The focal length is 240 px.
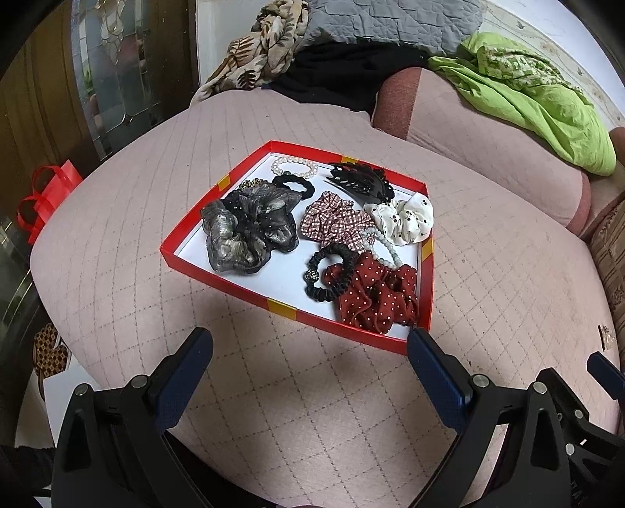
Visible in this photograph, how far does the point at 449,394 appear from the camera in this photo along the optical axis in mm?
64

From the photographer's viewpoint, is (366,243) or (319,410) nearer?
(319,410)

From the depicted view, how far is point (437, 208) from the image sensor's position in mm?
348

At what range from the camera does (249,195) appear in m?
0.229

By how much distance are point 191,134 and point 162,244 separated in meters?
0.385

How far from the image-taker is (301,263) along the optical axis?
24.2 cm

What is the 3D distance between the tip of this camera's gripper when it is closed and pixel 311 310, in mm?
84

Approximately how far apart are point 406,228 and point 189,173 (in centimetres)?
34.0

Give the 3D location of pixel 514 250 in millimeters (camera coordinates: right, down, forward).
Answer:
(364, -20, 315)

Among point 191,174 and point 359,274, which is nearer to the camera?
point 359,274

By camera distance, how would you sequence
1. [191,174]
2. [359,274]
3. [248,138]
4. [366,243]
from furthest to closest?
[248,138] > [191,174] > [366,243] > [359,274]

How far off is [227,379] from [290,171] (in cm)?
28.0

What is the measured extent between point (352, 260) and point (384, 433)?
154 mm

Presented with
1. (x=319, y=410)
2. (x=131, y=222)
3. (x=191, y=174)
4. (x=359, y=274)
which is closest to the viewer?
(x=319, y=410)

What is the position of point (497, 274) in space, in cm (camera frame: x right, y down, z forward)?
(27.6, 1.8, 27.8)

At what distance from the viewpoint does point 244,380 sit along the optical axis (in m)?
0.173

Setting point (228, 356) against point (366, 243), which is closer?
point (228, 356)

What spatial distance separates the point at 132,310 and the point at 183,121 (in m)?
0.552

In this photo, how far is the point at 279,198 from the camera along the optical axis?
21.3 cm

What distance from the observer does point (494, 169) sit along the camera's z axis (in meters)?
0.478

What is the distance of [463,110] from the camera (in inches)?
17.15

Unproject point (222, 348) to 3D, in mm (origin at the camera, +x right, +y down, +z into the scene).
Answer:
(-76, 74, 187)

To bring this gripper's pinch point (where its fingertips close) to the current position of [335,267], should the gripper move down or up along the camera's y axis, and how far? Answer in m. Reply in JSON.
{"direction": "up", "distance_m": 0.030}

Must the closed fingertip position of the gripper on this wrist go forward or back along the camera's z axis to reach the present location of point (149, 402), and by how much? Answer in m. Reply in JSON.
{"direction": "back", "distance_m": 0.075}

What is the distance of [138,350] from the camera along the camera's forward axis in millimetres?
172

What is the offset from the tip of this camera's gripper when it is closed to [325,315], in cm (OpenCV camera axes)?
(1.3, 1.4, 8.1)

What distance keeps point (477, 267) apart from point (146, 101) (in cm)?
120.3
